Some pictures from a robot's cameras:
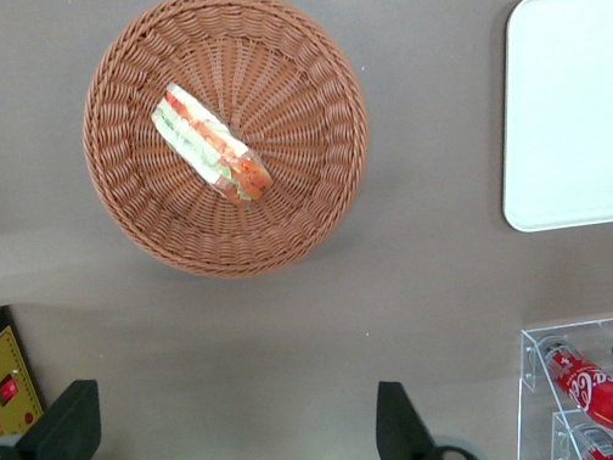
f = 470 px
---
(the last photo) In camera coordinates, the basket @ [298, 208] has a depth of 550 millimetres.
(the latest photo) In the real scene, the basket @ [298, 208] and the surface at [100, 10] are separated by 301 millimetres, point to point.
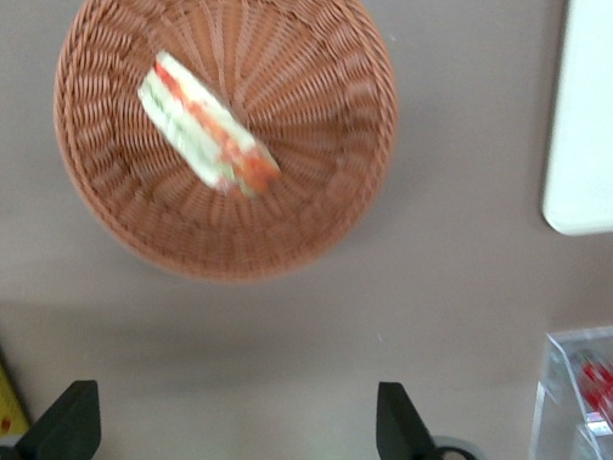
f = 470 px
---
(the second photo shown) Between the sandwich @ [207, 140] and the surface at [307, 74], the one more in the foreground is the sandwich @ [207, 140].
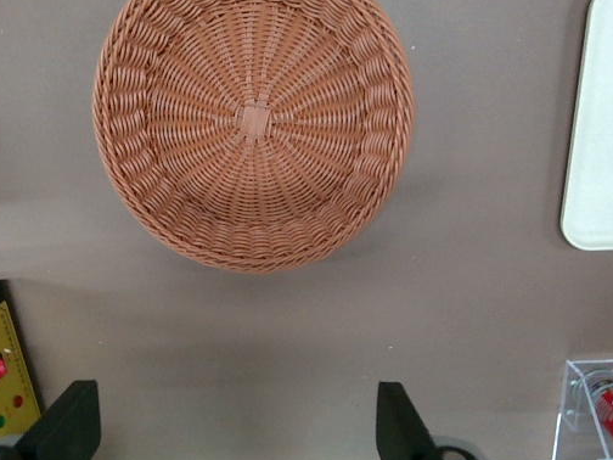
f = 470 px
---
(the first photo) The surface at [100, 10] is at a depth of 488 millimetres.
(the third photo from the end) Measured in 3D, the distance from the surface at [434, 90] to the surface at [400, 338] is 313 millimetres.
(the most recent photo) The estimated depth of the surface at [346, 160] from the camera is 485 millimetres.
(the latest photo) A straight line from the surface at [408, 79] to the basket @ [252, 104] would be 151 millimetres long.
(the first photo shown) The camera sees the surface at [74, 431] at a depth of 125 millimetres.
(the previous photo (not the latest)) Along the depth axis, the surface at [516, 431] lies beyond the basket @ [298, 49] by 209 millimetres.
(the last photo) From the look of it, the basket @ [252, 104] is 469 millimetres from the camera.
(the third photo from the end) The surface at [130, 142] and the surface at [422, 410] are 521 millimetres apart.
